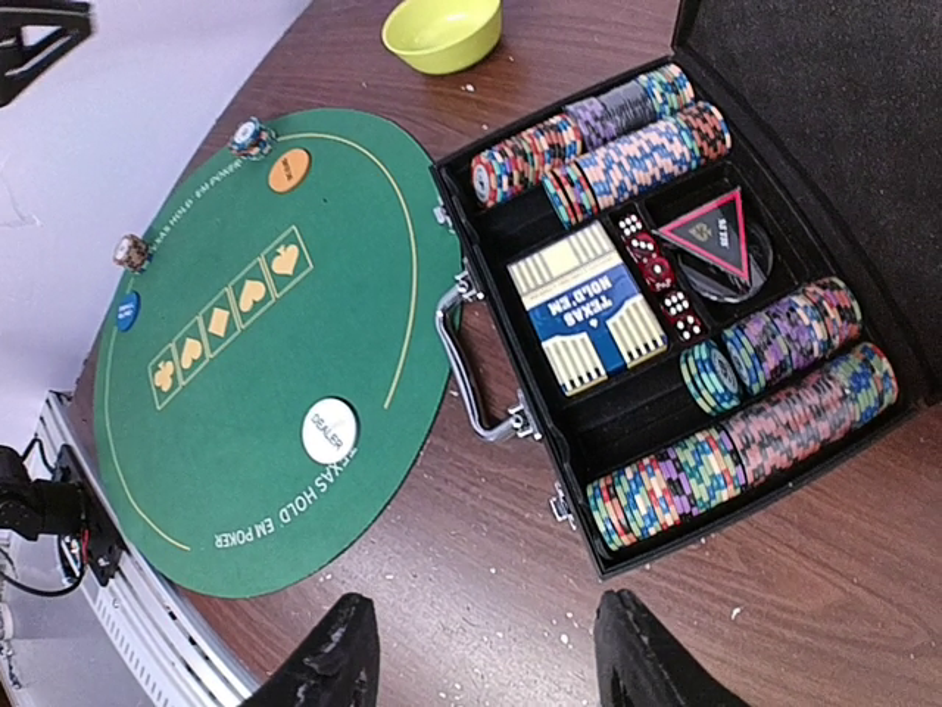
The distance separating the white dealer disc at 328,427 from the fingertips is 28 centimeters.
To be in line with the black case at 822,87, the fingertips should slide 19 centimeters to the right.
The tool-frame vertical offset from the gripper line to the black case comes out to 14 centimeters up.
